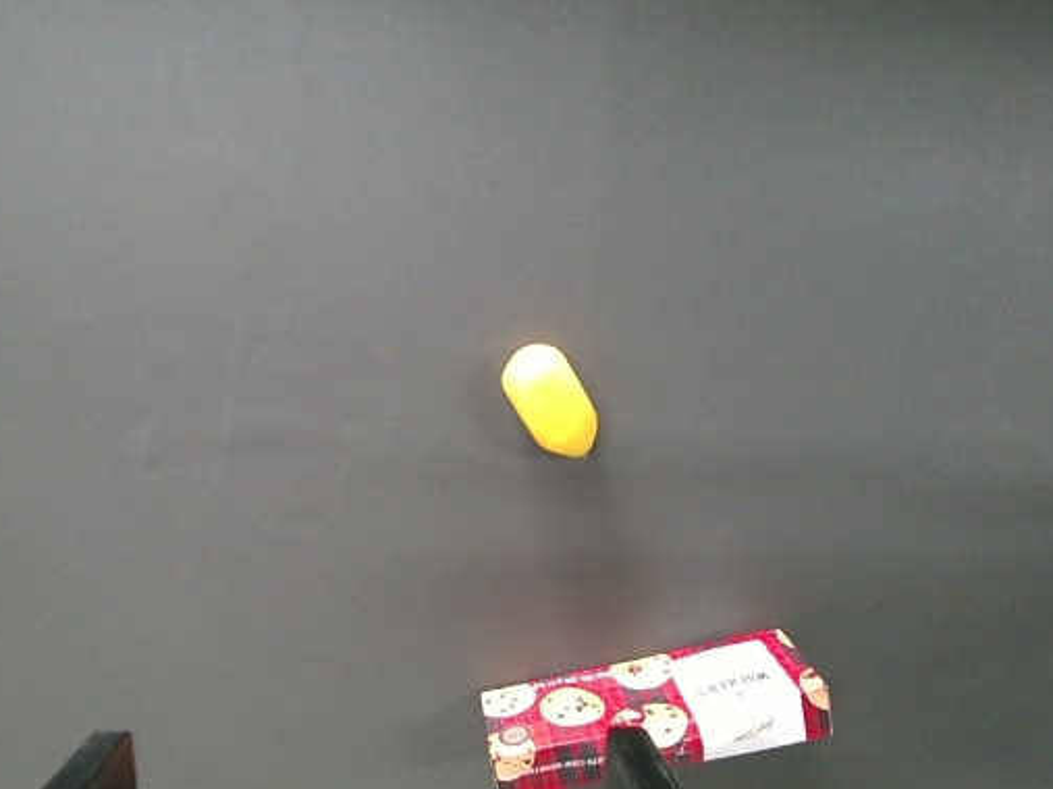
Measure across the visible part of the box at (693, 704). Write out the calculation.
Actual size ≈ 25.3 cm
Edge pixels: (489, 747), (821, 678)
Size in pixels = √((821 - 489)² + (747 - 678)²) = 339 px
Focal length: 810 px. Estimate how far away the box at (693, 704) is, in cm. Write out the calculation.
Depth = focal length · actual size / size in pixels = 810 · 25.3 / 339 = 60.5 cm
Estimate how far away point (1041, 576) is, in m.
0.610
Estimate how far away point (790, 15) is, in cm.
52.2
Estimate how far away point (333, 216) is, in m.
0.551
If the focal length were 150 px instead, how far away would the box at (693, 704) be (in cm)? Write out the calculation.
Depth = focal length · actual size / size in pixels = 150 · 25.3 / 339 = 11.2 cm
